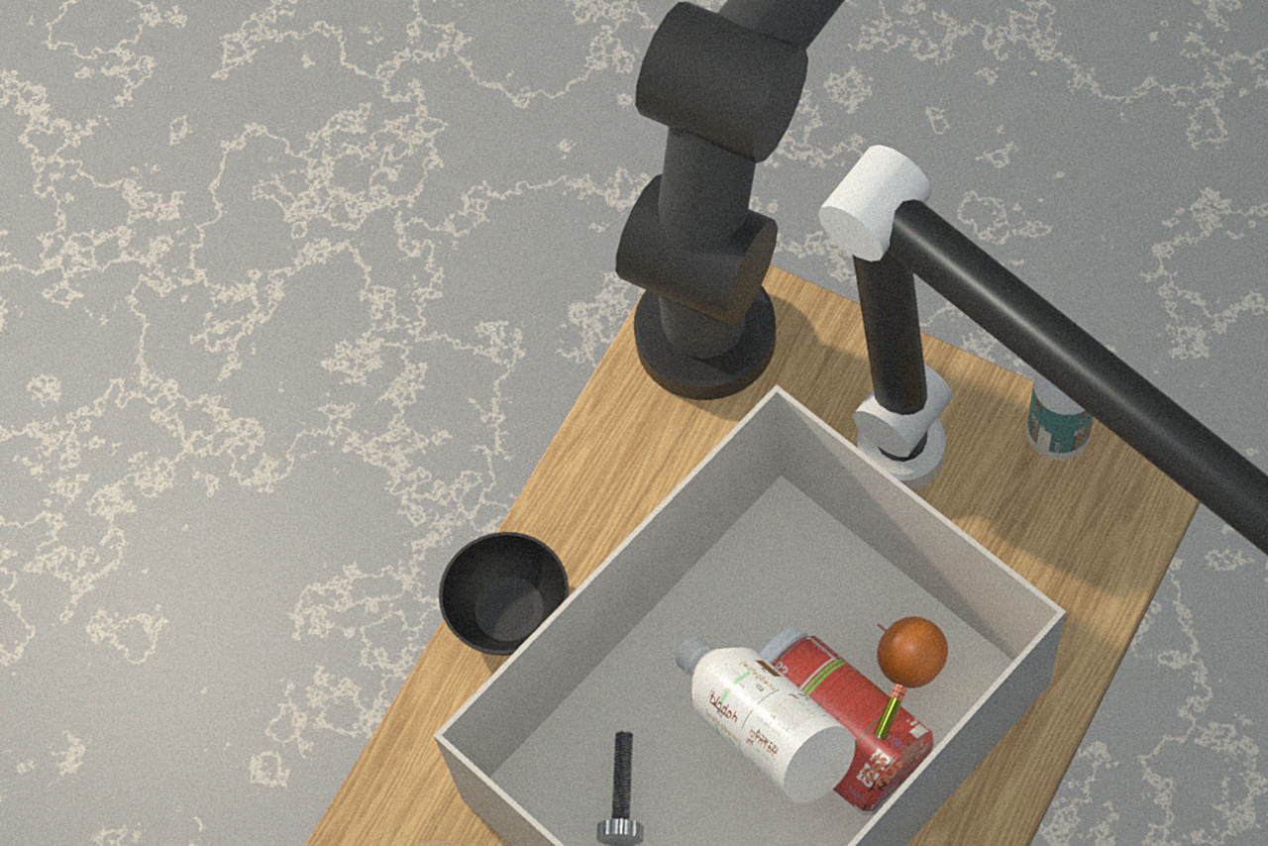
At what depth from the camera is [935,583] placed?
215.3cm

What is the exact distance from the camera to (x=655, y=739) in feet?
7.038

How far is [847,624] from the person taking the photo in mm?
2176

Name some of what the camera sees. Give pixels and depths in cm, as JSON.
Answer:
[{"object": "bowl", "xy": [501, 590], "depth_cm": 221.1}, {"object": "bottle", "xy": [767, 719], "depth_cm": 197.4}]

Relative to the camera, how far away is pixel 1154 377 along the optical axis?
304.1 centimetres

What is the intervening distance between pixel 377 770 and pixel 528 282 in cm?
110.9

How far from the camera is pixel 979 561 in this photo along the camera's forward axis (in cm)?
203.5

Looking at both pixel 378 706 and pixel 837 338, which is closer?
pixel 837 338

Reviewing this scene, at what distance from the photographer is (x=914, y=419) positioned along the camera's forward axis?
2.126 meters

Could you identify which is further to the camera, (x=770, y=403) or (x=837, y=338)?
(x=837, y=338)

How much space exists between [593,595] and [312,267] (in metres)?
1.236

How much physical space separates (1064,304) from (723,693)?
122.5cm

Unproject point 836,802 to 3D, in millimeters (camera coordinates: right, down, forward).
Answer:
(167, 313, 2110)

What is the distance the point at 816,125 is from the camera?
3.224m

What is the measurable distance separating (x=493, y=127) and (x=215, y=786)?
91.1cm

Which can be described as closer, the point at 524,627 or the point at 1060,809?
the point at 524,627

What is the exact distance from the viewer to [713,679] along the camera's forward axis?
202.0 cm

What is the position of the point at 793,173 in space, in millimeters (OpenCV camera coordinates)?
(199, -311, 3197)
